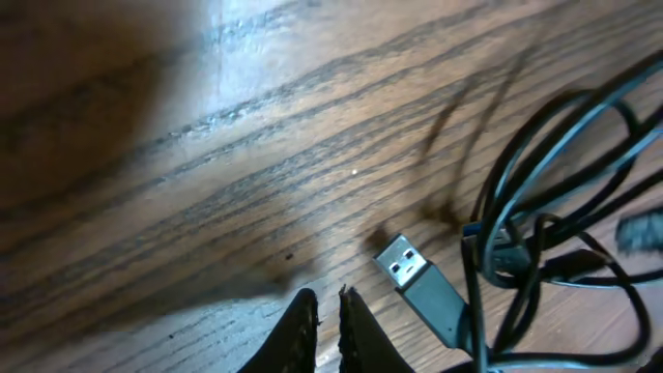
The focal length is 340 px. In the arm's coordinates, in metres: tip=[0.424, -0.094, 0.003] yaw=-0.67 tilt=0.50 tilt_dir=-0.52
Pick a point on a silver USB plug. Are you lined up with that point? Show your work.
Silver USB plug: at (402, 262)
Where the gripper would land: (312, 283)
Gap right in the image ≈ 0.030 m
Gap up in the image ≈ 0.003 m
Image right, in the arm's axes = (cos(yaw), sin(yaw)) = (cos(-0.67), sin(-0.67)) = (0.784, -0.621)
Image up, in the arm's axes = (-sin(yaw), cos(yaw)) = (0.621, 0.784)
Move = gap right × image right + gap up × image up = 0.030 × (0.784, -0.621) + 0.003 × (0.621, 0.784) = (0.025, -0.016) m
Target = tip + move = (0.424, -0.094) + (0.025, -0.016) = (0.449, -0.110) m
Distance to move = √(0.025² + (-0.016)²) = 0.030 m
Lined up (within 0.02 m)? 0.030 ≥ 0.02, so no
